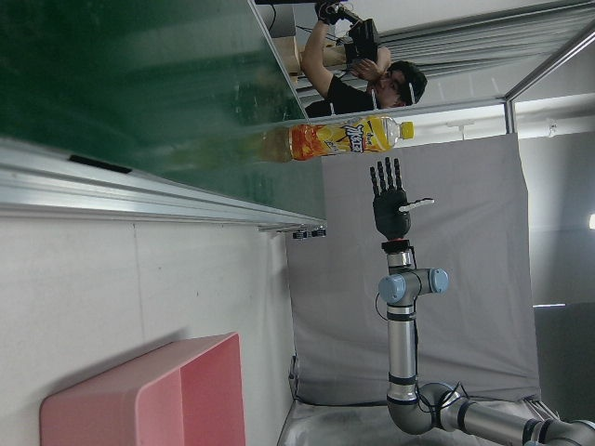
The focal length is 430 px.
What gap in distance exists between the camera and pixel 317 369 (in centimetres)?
173.5

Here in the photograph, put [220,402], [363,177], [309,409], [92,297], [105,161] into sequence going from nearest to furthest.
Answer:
[105,161], [92,297], [220,402], [309,409], [363,177]

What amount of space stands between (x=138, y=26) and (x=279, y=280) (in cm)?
138.2

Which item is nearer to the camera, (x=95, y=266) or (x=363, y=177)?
(x=95, y=266)

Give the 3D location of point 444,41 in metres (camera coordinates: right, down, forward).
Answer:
(0.938, -1.163, 2.748)

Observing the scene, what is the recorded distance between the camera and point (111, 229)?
541mm

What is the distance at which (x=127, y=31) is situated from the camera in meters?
0.219

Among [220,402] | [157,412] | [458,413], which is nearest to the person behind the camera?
[157,412]

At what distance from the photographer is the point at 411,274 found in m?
1.257

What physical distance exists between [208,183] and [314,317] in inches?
58.31

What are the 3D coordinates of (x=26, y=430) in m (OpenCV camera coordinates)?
(-0.244, 0.187, 0.383)

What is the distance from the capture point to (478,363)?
164.5cm

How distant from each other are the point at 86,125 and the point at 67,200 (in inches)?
1.34

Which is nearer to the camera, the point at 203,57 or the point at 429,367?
the point at 203,57

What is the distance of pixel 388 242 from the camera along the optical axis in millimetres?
1363

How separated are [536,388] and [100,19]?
187.3 cm

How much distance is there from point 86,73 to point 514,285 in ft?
5.708

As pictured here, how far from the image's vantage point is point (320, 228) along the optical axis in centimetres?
144.7

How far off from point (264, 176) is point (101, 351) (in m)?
0.283

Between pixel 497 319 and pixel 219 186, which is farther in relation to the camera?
pixel 497 319

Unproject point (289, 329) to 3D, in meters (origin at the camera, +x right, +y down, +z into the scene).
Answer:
(-0.035, 0.418, 1.677)

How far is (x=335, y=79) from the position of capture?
1933 millimetres

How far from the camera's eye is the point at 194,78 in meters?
0.313
